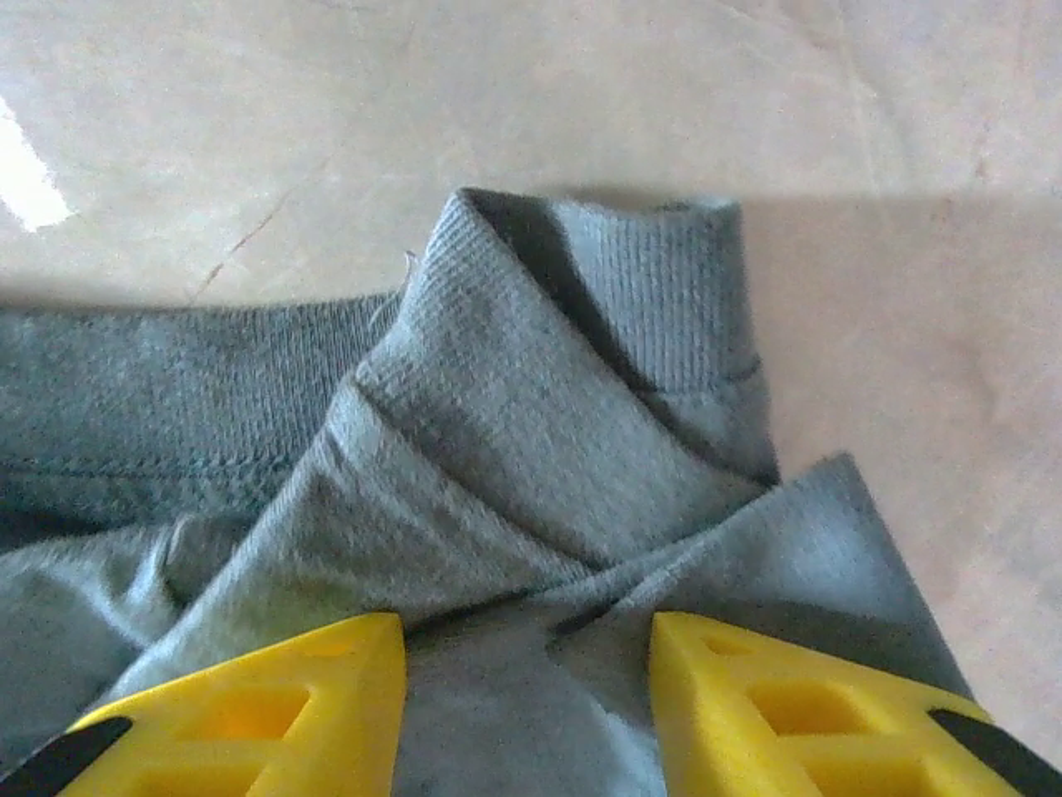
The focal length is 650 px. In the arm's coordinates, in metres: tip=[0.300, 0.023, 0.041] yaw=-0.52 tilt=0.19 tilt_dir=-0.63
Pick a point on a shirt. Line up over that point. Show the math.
Shirt: at (548, 449)
Where the gripper would land: (524, 639)
Error right in the image ≈ 0.004 m
Error up in the image ≈ 0.030 m
Image right, in the arm's axes = (cos(yaw), sin(yaw)) = (cos(-0.52), sin(-0.52)) = (0.868, -0.497)
Image up, in the arm's axes = (-sin(yaw), cos(yaw)) = (0.497, 0.868)
Move = error right × image right + error up × image up = 0.004 × (0.868, -0.497) + 0.030 × (0.497, 0.868) = (0.018, 0.024) m
New position = tip + move = (0.300, 0.023) + (0.018, 0.024) = (0.318, 0.047) m
Distance to move = √(0.018² + 0.024²) = 0.030 m
Lined up before the move (within 0.02 m)? 0.030 ≥ 0.02, so no
